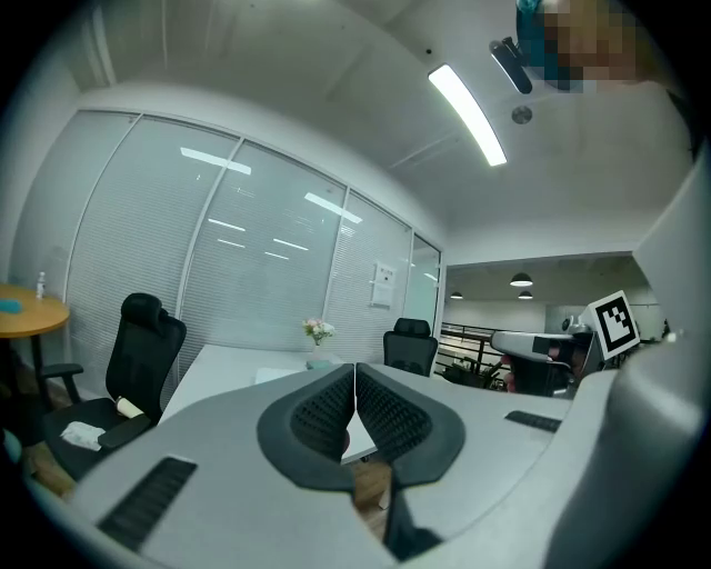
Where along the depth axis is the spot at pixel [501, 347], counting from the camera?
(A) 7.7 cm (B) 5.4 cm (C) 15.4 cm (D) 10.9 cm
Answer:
C
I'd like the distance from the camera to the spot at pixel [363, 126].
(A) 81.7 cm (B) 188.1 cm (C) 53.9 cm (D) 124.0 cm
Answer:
B
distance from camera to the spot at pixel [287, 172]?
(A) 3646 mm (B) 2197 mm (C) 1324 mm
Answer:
C
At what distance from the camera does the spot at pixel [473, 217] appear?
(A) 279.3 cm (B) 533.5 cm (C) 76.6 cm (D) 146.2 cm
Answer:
A
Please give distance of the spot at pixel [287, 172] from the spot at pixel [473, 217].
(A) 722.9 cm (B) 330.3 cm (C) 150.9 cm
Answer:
B
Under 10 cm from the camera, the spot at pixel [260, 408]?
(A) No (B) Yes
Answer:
B
